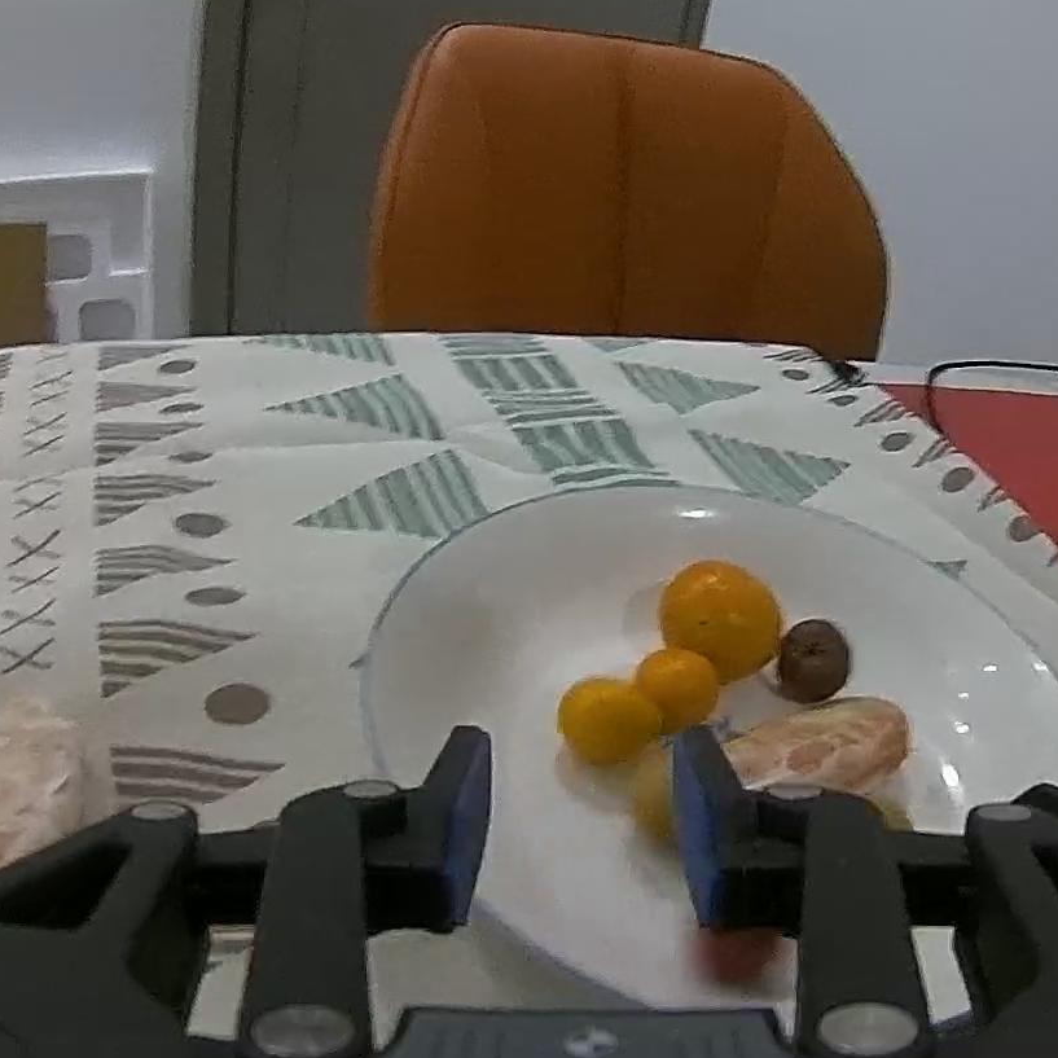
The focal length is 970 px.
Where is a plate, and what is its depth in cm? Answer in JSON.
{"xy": [534, 598], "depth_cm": 29.3}
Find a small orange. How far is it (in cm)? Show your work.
Location: (721, 611)
Endpoints: (669, 583), (776, 651)
Size in the image = √((776 - 669)² + (651 - 583)²) = 127 px
True size ≈ 3.9 cm
Depth = focal length × true size / size in the image = 970 × 3.9 / 127 = 29.8 cm
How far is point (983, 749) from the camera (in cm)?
27.2
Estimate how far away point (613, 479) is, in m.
0.39
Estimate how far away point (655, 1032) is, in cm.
5.9
